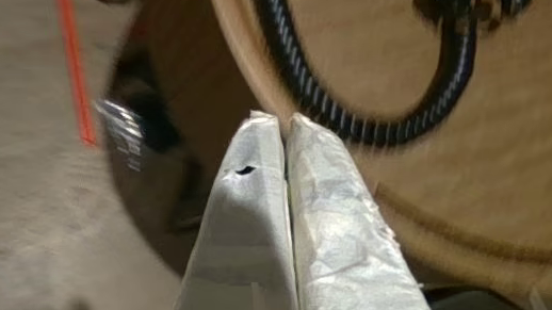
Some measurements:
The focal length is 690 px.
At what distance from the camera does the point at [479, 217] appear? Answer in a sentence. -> From the lens, the point at [479, 217] is about 0.364m away.
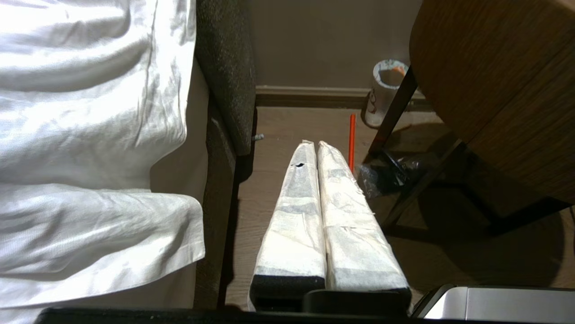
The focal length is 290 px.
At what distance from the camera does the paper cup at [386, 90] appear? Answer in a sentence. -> From the lens, the paper cup at [386, 90] is about 0.728m away.
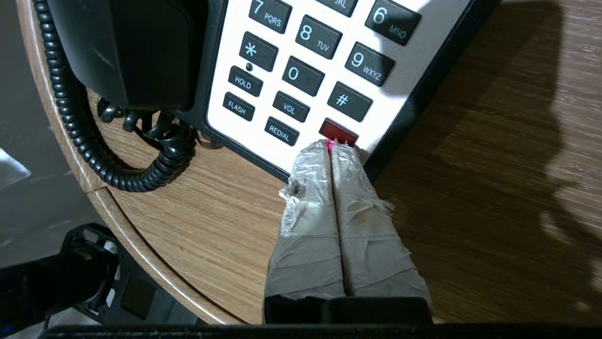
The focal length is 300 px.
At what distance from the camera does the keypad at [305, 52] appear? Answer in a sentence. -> From the lens, the keypad at [305, 52] is about 0.113m away.
